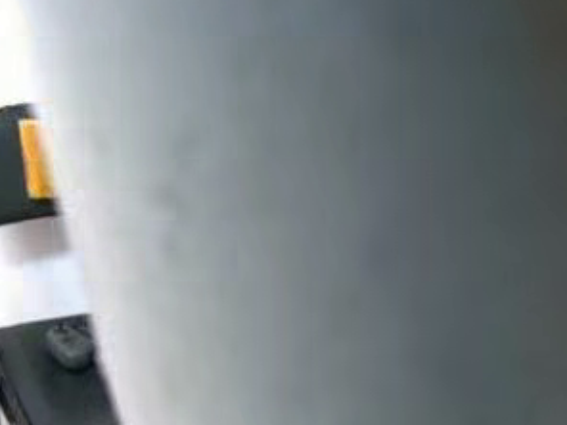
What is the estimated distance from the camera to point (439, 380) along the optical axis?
0.048 meters

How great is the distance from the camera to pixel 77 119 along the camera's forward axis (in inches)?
2.16

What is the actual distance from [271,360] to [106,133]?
0.019m

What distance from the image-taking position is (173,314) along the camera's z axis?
55mm

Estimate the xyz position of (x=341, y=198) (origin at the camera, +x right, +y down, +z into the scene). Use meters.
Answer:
(0.004, -0.001, 0.046)

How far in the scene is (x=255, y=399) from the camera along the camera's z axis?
0.053 m

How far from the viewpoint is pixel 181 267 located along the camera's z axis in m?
0.053

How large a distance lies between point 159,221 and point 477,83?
0.023m

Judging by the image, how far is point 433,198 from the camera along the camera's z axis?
1.77 inches

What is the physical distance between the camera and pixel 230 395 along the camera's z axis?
0.054 m

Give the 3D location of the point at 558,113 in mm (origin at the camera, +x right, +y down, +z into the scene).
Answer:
(15, -5, 42)

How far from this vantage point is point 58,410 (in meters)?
0.960

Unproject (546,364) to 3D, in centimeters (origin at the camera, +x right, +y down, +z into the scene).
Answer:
(1.6, 1.0, 4.7)

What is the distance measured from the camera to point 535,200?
0.143 feet
